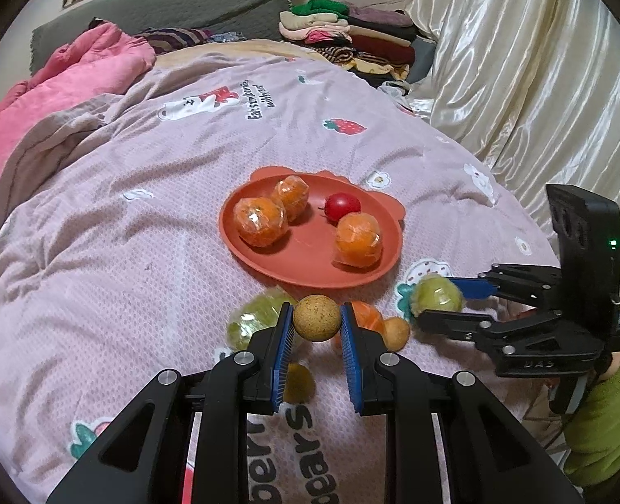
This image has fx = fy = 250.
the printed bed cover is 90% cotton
### i need the depth for the surface at column 414, row 391
No need to be exact.
about 6 cm

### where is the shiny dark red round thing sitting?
on the orange-red plate

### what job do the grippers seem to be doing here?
they seem to be picking up loose fruit, probably to put it on the plate.

### Which is closer: the red tomato seen at column 343, row 205, the small round brown fruit seen at column 316, row 325?
the small round brown fruit

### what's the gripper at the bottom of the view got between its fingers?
it's holding a small round brown fruit.

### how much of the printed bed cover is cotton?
90%

